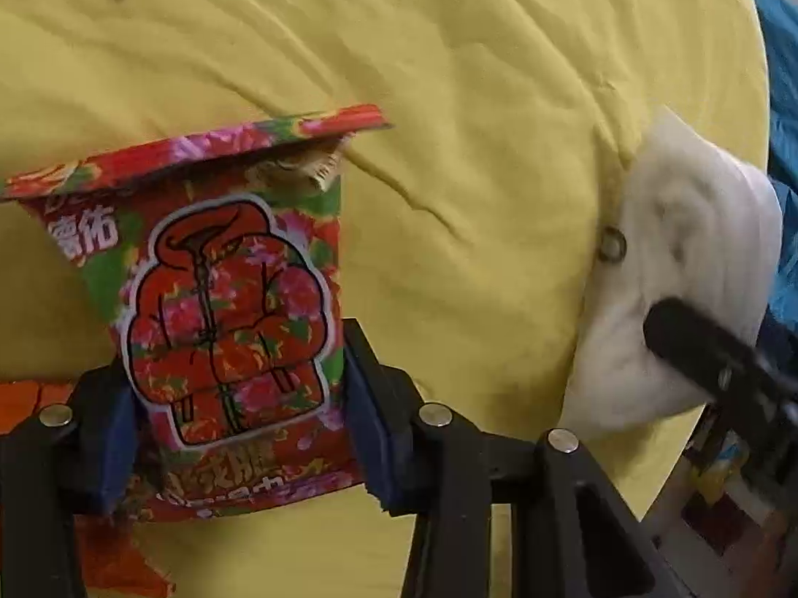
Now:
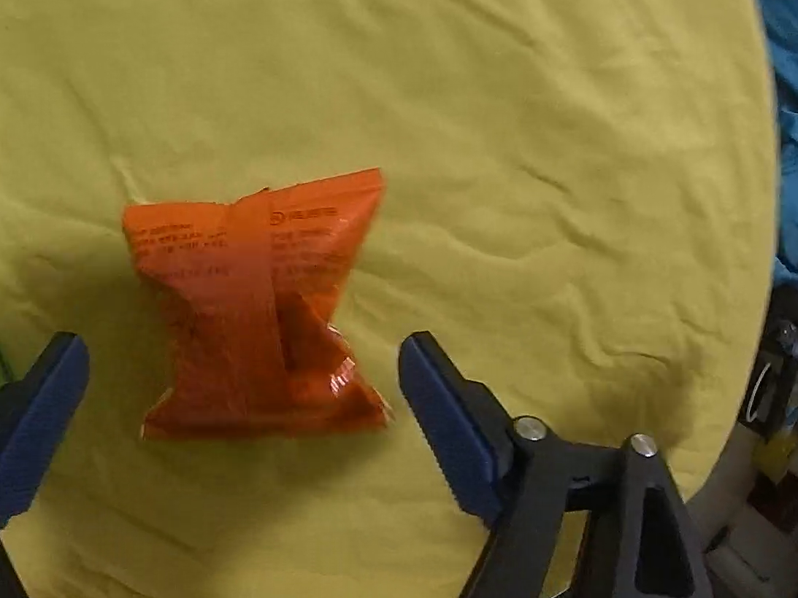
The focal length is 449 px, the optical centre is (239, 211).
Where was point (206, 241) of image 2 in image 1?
out of view
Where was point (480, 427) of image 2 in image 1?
on the gripper
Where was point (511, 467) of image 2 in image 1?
on the gripper
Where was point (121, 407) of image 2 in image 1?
out of view
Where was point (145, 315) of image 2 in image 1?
out of view
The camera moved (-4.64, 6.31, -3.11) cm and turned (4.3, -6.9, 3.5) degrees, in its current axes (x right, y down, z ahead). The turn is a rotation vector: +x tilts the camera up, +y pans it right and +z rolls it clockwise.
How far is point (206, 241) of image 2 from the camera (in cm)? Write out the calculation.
Same point in image 1: out of view, so can't triangulate
Depth ≈ 12.1 cm
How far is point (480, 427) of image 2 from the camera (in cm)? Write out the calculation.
Same point in image 1: it moves with the camera, so can't triangulate
Depth ≈ 6.8 cm
